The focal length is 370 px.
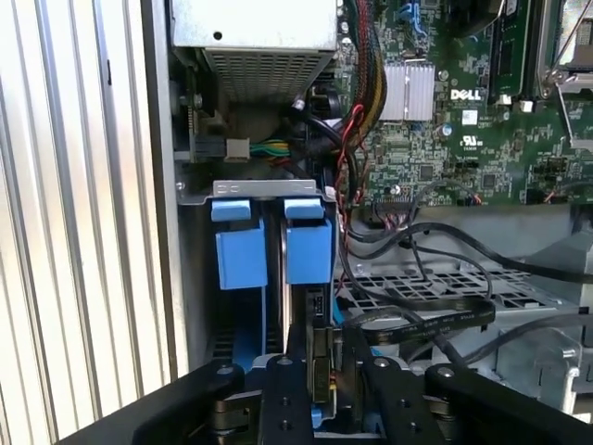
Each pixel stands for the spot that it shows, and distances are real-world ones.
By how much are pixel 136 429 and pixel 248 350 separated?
165mm

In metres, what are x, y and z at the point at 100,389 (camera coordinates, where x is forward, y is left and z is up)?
(0.324, 0.174, -0.145)

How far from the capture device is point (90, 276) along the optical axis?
1.007ft

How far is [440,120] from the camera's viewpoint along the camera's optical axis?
295 mm

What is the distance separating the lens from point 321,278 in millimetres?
167

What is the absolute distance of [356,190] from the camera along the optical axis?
0.956 feet

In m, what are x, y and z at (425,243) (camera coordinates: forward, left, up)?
(0.332, -0.118, -0.014)

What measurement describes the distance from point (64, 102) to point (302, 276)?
0.248 metres

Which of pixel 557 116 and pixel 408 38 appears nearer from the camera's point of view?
pixel 408 38

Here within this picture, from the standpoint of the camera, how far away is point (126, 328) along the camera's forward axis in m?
0.318

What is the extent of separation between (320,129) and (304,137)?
44mm

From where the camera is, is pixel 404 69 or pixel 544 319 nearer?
pixel 544 319

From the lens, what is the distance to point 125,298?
0.314 m

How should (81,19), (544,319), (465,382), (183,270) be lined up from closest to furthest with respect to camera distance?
(465,382)
(183,270)
(544,319)
(81,19)

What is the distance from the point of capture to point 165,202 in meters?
0.143

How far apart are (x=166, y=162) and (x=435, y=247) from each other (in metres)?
0.267

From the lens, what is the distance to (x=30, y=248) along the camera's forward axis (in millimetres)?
296

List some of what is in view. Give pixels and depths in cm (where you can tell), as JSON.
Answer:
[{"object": "small black connector", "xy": [321, 371]}, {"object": "perforated metal cage", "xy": [409, 279], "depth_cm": 30.5}, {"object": "disk", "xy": [309, 251], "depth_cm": 16.4}]
